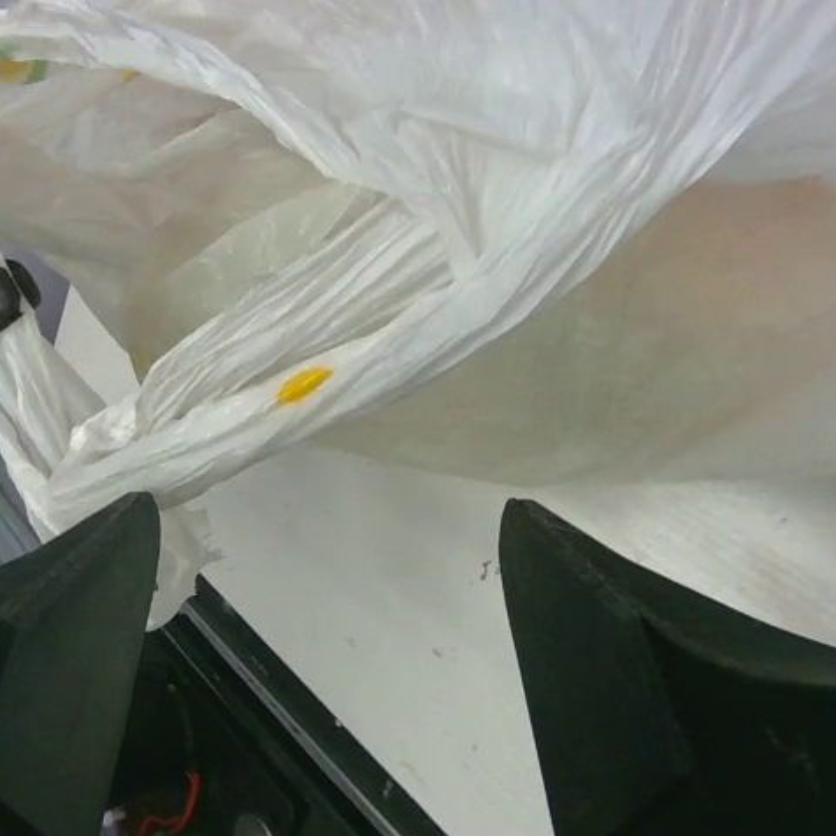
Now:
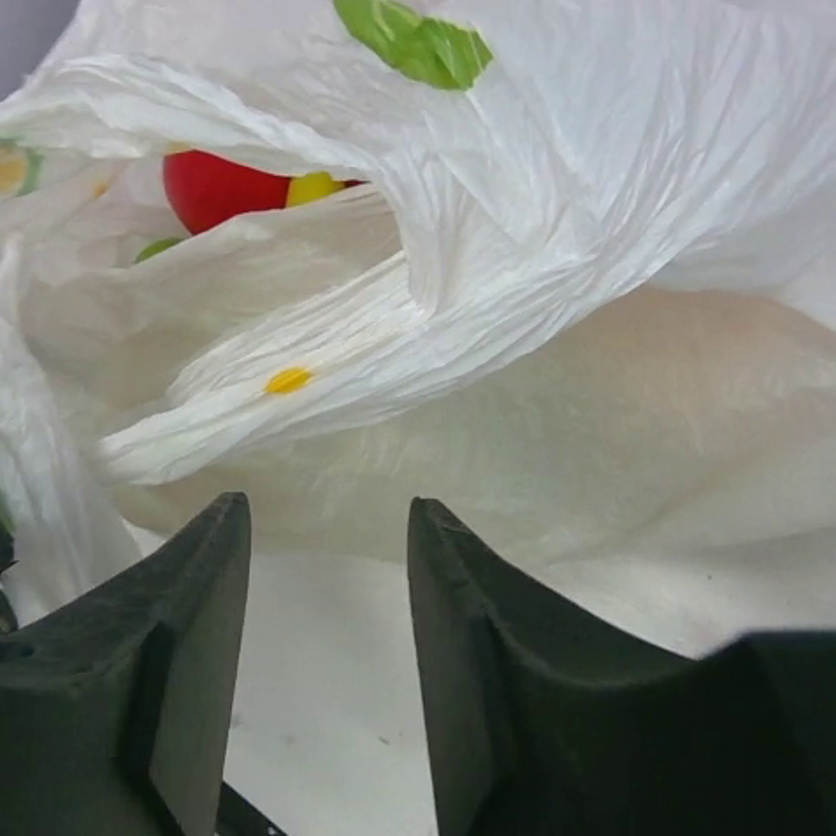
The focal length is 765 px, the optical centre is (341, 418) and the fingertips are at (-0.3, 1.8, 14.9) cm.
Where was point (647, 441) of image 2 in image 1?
[665, 359]
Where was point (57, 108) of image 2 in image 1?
[44, 38]
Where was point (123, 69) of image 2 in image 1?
[98, 13]
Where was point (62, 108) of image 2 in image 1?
[49, 39]
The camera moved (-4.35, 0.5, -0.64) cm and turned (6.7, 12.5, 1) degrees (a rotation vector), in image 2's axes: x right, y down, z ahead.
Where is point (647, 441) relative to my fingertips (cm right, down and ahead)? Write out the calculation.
Same point in image 1: (665, 359)
Lens distortion: small
Without the rotation = (665, 359) rotated by (-6.7, -12.5, -1) degrees = (481, 446)
Shift in x = 481 - 647 = -166 px
Pixels from centre = 481 - 341 = 140 px
Depth = (focal length × move right - pixels from centre × move ahead) / shift = (765 × (-4.35) - 140 × (-0.64)) / (-166) = (-3327.75 - (-89.6)) / (-166) = -3238.15 / (-166) = 19.5 cm
Right of the camera = (x - centre x) × depth / focal length = (647 - 341) × 19.5 / 765 = 7.8 cm
Down from the camera = (y - centre y) × depth / focal length = (441 - 418) × 19.5 / 765 = 0.6 cm
From the fingertips = (right, down, depth) - fingertips = (7.8, 0.6, 19.5) - (-0.3, 1.8, 14.9) = (8.1, -1.2, 4.6) cm
Would the fingertips close on that exact spot? no
